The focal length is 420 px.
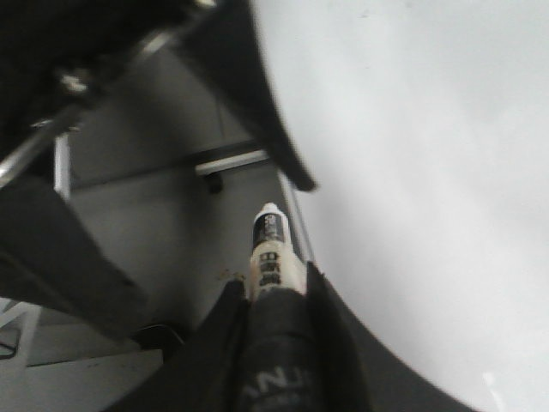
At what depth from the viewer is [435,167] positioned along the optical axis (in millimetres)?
345

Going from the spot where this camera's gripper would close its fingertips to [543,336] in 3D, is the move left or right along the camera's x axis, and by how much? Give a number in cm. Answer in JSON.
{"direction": "right", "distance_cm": 17.0}

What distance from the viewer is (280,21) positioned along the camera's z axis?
54.3cm

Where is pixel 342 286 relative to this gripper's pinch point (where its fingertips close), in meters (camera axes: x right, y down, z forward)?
(0.069, 0.060, 0.315)

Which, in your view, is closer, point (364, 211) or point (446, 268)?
point (446, 268)

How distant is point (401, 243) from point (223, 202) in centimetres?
92.0

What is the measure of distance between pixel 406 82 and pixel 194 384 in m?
0.356

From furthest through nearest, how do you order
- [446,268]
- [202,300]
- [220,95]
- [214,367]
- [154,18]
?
[202,300] → [446,268] → [220,95] → [154,18] → [214,367]

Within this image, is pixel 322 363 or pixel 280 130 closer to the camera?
pixel 322 363

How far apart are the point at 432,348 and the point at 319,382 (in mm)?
312

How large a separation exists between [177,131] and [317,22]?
0.727 m

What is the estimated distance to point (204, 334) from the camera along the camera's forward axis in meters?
0.084

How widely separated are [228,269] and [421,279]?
0.859m

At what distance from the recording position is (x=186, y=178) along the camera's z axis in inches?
50.98

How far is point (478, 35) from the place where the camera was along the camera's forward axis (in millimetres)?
320

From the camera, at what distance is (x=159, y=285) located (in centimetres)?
115.1

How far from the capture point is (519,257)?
11.27 inches

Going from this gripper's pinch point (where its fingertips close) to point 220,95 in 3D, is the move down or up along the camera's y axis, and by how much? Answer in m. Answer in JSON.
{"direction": "up", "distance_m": 0.066}

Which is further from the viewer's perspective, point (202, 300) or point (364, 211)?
point (202, 300)

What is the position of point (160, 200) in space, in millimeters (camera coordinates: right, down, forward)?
(-332, 13, 1265)

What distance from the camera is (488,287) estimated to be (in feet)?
0.996

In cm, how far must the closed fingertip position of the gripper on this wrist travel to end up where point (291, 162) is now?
6.9

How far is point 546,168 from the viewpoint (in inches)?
10.84

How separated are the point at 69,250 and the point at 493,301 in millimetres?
279

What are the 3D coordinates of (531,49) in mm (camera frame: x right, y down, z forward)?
(176, -99, 288)

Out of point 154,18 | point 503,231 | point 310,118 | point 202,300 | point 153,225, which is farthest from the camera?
point 153,225

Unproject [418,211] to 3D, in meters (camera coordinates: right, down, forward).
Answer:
(0.123, 0.013, 0.358)
